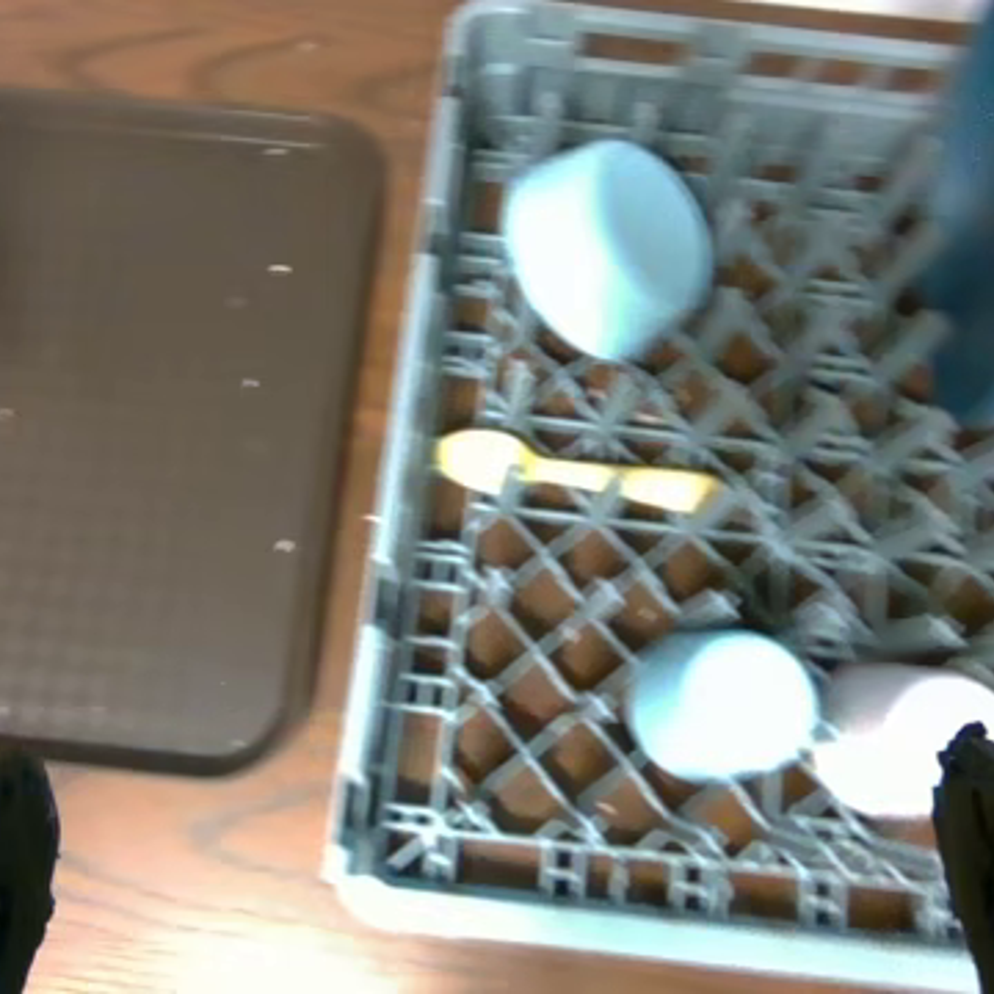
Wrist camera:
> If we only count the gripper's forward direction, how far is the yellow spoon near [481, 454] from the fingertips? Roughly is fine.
Ignoring sideways offset, the yellow spoon near [481, 454] is ahead of the fingertips along the gripper's axis by 40 centimetres.
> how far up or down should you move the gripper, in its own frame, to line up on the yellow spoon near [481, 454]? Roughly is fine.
For the arm to point straight at the yellow spoon near [481, 454], its up/down shift in the gripper frame is 12 centimetres down.
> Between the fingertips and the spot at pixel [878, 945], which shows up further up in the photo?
The fingertips are further up in the photo.
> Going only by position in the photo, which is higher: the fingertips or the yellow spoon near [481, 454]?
In the photo, the yellow spoon near [481, 454] appears higher than the fingertips.
